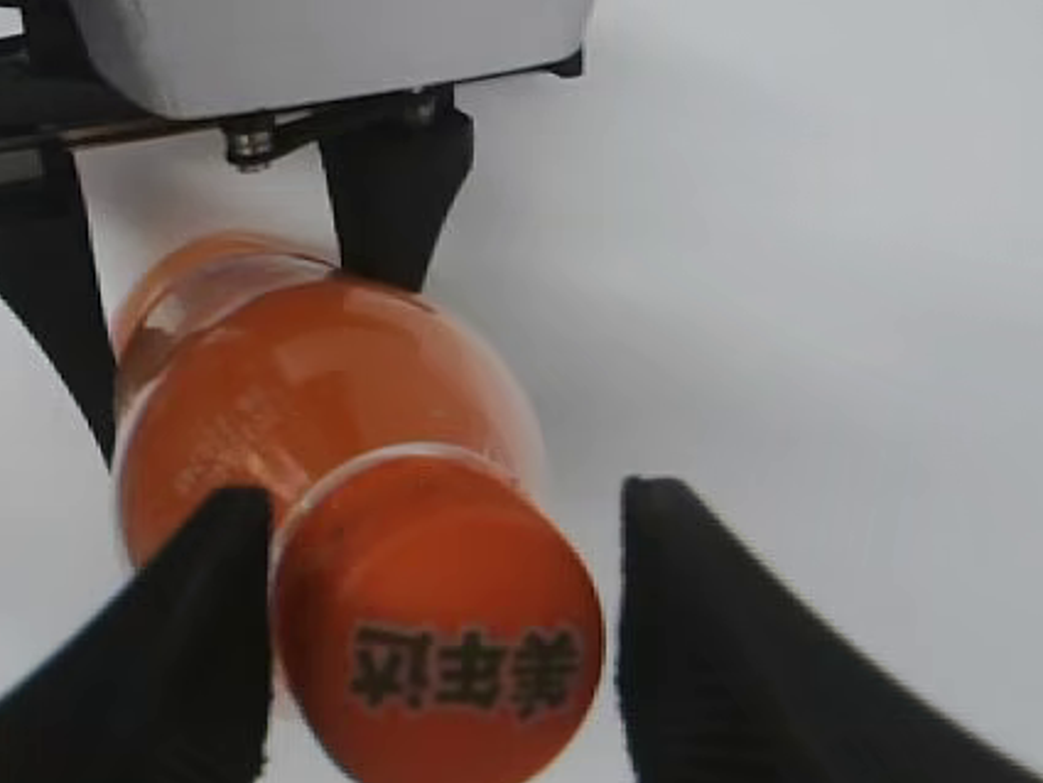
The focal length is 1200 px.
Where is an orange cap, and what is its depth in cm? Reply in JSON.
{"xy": [438, 605], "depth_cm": 10.6}
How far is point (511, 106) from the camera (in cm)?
35.4
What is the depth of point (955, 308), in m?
0.395
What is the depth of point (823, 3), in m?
0.379
